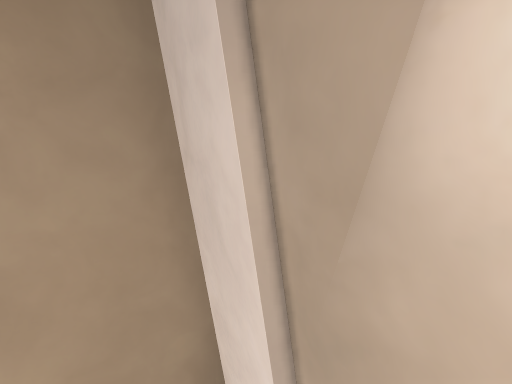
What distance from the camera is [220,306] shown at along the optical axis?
47.56 inches

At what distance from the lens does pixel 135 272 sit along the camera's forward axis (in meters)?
1.396

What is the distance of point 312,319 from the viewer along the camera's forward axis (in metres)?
0.693

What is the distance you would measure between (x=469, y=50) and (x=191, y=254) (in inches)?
56.91

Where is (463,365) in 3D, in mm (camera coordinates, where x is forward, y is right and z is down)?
(370, 278, 232)

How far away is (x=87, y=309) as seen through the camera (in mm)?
1315

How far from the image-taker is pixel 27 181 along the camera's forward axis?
1.158 m

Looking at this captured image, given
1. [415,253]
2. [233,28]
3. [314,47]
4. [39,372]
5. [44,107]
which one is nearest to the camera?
[415,253]

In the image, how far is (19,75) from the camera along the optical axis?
1109 millimetres

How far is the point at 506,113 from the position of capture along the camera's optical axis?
275mm

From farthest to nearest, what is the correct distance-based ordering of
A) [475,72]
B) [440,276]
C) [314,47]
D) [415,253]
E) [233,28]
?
[233,28], [314,47], [415,253], [440,276], [475,72]

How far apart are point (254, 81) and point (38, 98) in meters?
1.017

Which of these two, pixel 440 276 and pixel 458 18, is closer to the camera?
pixel 458 18

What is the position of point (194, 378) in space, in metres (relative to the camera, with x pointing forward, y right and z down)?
(1.611, -0.359, 1.089)

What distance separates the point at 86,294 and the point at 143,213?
1.487 feet

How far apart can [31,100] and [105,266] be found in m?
0.786

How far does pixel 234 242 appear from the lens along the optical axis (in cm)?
85.4

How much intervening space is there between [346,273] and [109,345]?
54.22 inches

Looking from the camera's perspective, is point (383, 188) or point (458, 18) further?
point (383, 188)

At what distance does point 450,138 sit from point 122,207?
52.90 inches

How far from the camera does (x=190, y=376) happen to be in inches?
62.93

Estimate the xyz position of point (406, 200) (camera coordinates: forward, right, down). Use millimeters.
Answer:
(392, 214, 12)
